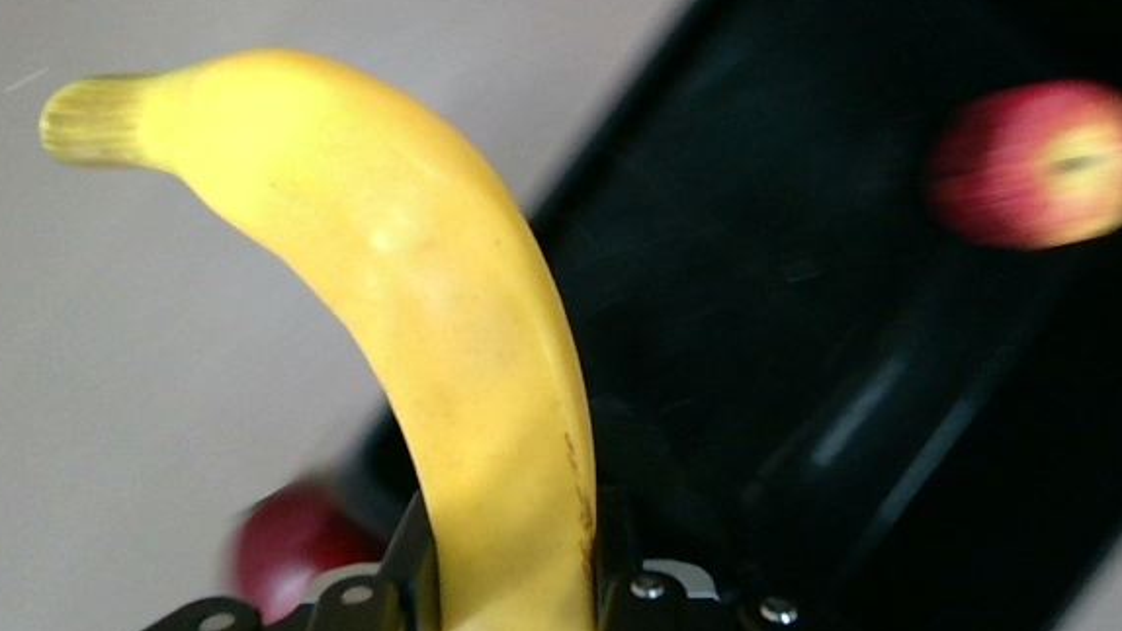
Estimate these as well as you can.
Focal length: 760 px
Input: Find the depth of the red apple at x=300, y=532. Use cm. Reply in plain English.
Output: About 30.0 centimeters from the camera.
